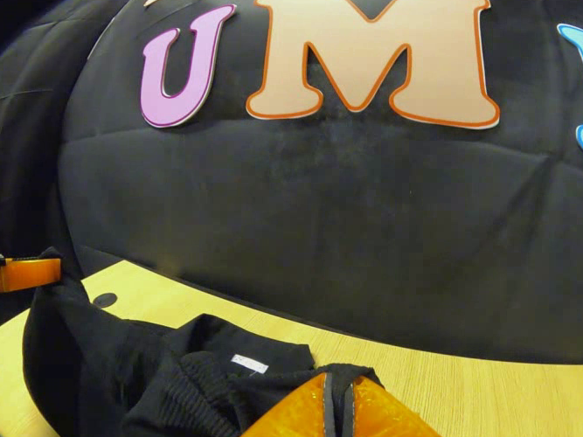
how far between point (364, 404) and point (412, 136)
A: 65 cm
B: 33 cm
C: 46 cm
B
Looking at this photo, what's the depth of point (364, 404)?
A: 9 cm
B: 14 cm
A
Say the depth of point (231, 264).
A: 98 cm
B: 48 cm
B
